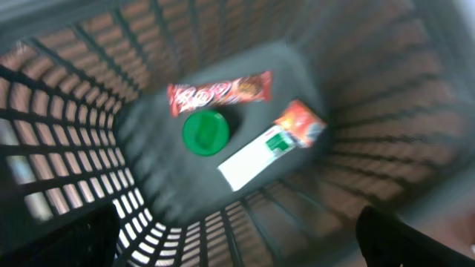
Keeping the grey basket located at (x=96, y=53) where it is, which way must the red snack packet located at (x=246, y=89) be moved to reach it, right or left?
left
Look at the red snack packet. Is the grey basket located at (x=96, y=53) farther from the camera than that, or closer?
closer
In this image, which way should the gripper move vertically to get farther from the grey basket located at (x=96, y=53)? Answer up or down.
down
